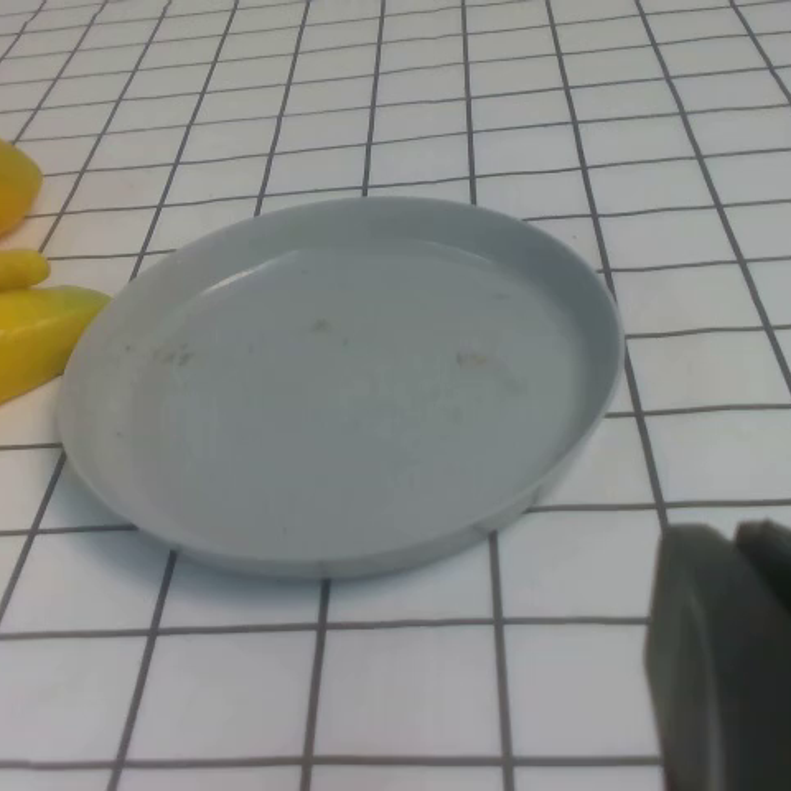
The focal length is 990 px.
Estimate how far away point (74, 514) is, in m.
0.314
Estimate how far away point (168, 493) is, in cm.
31.2
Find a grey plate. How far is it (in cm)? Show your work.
Pixel: (341, 388)
Edge pixels: (63, 387), (613, 387)
Apparent span = 613 − 63 = 550 px
Real span ≈ 18.2 cm
Depth = focal length × real span ÷ apparent span = 990 × 18.2 ÷ 550 = 32.8 cm
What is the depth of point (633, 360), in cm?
33.6
